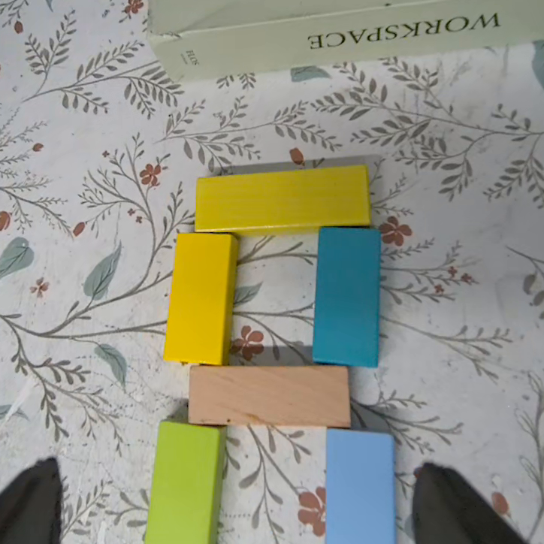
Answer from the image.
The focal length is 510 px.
If the column index for the green block at (183, 502) were accidentally copied from the light-blue block at (361, 518), would it be too small or too large, with columns numbered left to right?

Too large.

Suppose this photo were printed on window glass so it reads correctly from indoors. Seen from outdoors, is the tan block at (268, 396) to the right or left of the green block at (183, 502)?

Left.

Suppose the tan block at (268, 396) and the light-blue block at (361, 518) swapped spots. In the image, which side of the light-blue block at (361, 518) would the tan block at (268, 396) then be on: left or right?

Right.

If the picture loses rows of pixels from its top, does the yellow bar outlast the light-blue block at (361, 518)?

No.

